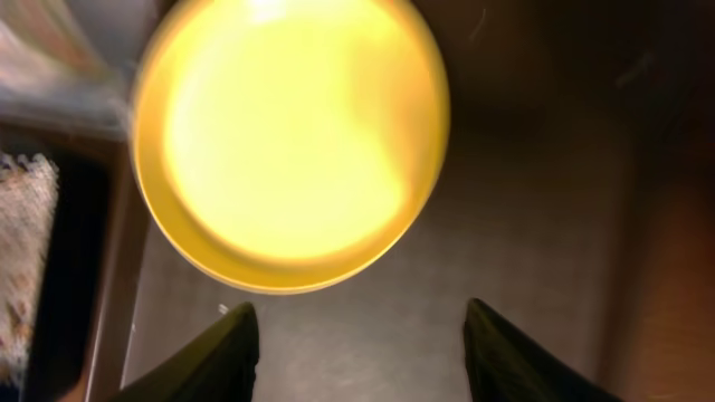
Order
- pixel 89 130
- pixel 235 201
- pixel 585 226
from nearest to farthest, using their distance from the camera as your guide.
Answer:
pixel 585 226 < pixel 235 201 < pixel 89 130

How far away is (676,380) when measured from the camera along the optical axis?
184mm

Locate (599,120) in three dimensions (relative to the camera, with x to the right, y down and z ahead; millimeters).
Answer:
(132, -43, 194)

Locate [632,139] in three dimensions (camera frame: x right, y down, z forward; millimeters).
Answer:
(148, -32, 191)

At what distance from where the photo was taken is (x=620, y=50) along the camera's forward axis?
193 millimetres

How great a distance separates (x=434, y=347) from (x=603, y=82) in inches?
6.80

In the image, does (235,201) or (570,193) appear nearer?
(570,193)

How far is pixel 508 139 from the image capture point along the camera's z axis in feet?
0.660

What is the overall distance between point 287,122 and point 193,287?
121 millimetres

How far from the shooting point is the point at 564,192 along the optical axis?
0.195 m

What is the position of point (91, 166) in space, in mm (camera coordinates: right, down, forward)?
(-175, -22, 239)

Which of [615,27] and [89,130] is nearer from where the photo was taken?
[615,27]

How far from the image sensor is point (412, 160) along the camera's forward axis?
0.661 ft

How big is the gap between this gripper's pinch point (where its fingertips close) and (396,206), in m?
0.115

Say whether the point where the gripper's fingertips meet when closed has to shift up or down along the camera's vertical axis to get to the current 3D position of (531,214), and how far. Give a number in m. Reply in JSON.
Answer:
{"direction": "up", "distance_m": 0.026}

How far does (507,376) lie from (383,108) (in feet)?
0.542

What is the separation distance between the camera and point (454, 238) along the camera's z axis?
0.204 meters

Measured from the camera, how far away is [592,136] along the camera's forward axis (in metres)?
0.194

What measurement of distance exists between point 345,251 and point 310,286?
0.028 metres

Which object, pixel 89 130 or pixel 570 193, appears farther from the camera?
pixel 89 130

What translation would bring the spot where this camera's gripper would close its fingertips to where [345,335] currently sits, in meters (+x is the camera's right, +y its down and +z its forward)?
(-0.005, 0.045, 0.118)

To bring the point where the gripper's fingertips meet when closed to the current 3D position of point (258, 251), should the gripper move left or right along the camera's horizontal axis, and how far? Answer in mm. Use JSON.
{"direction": "left", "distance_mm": 58}

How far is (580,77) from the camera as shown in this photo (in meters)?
0.196

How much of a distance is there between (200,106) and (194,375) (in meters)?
0.204

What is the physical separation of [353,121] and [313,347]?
0.137 metres

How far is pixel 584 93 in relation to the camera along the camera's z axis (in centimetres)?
19.5

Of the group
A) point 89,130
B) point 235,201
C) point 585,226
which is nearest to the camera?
point 585,226
